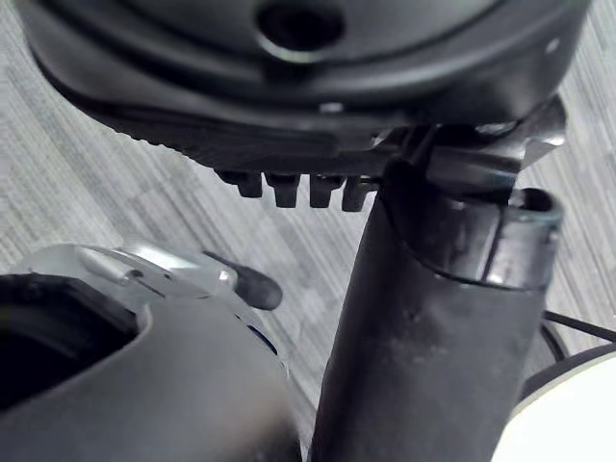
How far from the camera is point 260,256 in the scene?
0.617 meters

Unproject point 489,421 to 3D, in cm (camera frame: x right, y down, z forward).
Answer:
(3.8, 3.8, 6.4)

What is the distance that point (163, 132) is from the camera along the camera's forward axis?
0.061 meters

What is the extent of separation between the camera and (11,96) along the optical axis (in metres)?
0.506

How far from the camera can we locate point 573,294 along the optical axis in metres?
0.816

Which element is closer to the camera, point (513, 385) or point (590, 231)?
point (513, 385)

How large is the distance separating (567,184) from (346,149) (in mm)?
989

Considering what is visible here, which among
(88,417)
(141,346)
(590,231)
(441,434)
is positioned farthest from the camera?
(590,231)

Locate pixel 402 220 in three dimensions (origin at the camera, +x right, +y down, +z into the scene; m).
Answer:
(0.018, -0.006, 0.061)

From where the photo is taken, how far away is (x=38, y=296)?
5.17 inches

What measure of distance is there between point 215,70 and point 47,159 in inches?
27.48

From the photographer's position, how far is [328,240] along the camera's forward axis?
2.119 feet

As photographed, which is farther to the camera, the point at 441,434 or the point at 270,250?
the point at 270,250

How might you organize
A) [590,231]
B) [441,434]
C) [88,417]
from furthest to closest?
[590,231] > [88,417] > [441,434]

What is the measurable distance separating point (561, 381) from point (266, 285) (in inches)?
19.02

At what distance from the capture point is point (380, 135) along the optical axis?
2.24 inches

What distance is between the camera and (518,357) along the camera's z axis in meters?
0.060

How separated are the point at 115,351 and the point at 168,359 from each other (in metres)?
0.021

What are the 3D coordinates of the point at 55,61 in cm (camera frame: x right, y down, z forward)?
(-4.4, -3.1, 4.7)

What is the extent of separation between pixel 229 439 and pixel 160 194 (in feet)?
1.853

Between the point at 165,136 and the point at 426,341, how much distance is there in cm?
7.1

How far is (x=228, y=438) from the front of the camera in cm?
11.3

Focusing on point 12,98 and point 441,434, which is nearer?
point 441,434
